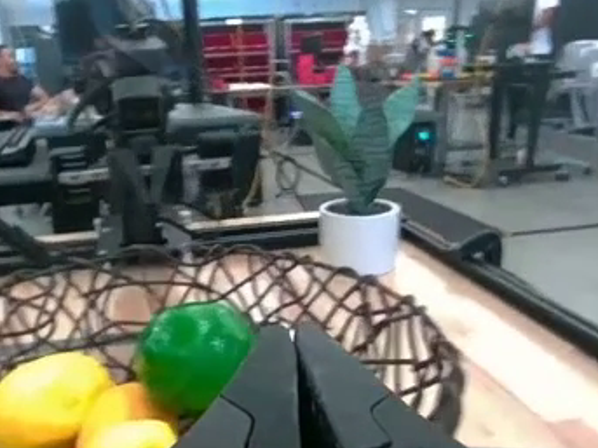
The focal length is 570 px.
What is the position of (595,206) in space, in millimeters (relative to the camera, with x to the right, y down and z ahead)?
(1990, -110, 4134)

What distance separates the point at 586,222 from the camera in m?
3.81

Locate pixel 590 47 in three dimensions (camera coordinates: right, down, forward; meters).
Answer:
(2.422, -1.476, 5.194)

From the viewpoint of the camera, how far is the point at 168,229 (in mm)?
766

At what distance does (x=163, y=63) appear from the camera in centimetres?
60.4

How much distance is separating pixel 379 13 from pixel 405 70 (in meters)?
0.67

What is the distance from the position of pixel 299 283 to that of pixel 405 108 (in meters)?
0.28

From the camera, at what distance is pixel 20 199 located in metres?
1.16

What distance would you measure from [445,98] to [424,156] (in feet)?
1.59

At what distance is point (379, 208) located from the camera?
2.465 ft

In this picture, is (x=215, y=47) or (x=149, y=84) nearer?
(x=149, y=84)

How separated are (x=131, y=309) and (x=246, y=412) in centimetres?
52.6

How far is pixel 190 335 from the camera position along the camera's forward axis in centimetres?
29.5

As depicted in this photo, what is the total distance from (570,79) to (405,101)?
202.80 inches

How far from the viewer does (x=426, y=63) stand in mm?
5001

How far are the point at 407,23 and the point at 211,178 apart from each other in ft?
16.36

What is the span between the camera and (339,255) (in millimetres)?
706

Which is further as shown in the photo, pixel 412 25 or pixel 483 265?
pixel 412 25

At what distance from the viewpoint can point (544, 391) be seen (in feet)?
1.43

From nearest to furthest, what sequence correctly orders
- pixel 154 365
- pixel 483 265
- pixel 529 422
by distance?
pixel 154 365 < pixel 529 422 < pixel 483 265

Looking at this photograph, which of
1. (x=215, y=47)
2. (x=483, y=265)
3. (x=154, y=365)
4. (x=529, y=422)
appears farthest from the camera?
(x=215, y=47)

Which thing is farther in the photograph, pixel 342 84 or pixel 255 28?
pixel 255 28

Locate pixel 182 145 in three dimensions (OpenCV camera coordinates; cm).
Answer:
(-12.6, -8.3, 59.9)
